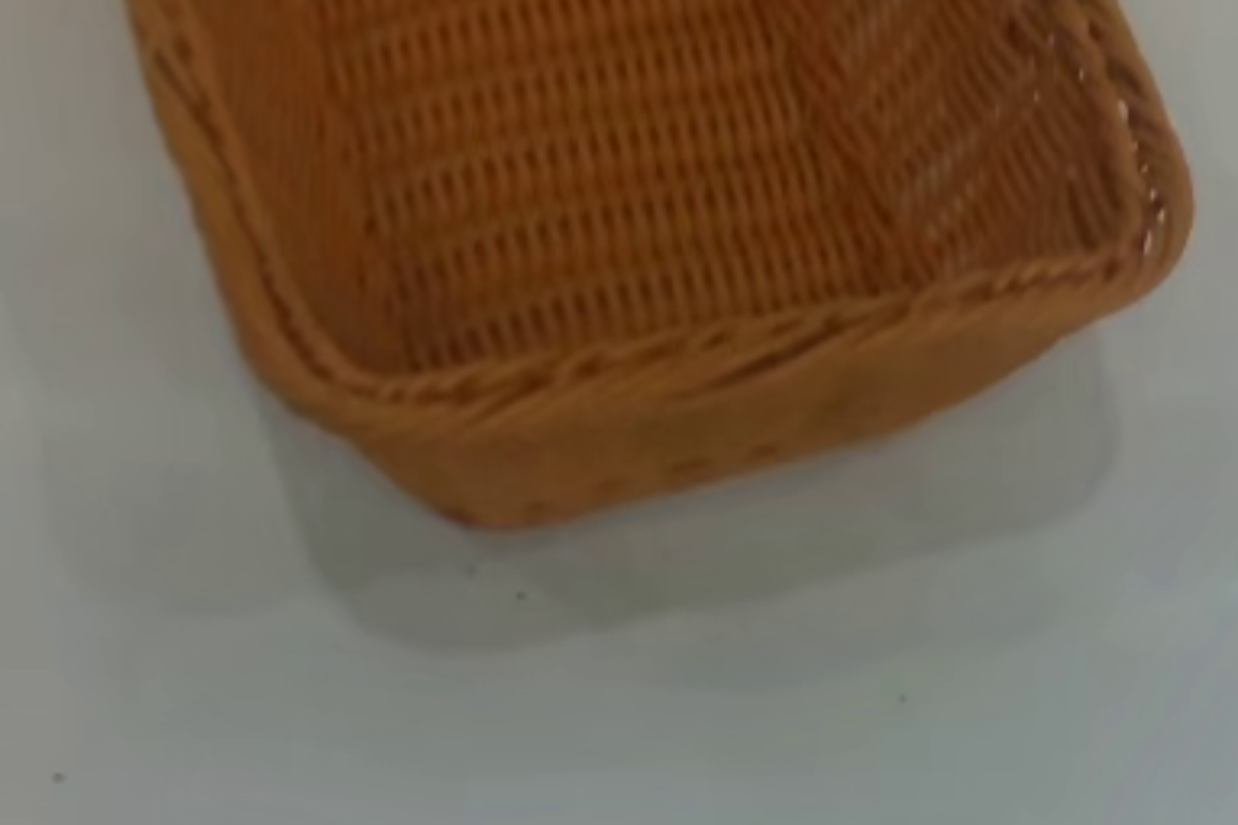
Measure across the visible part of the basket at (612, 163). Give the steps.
Physical size: about 20.6 cm
Opposite edges: (189, 184), (1187, 184)
Size in the image = 1187 - 189 = 998 px
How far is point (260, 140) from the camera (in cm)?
43.8
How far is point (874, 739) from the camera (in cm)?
45.5
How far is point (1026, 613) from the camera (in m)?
0.47
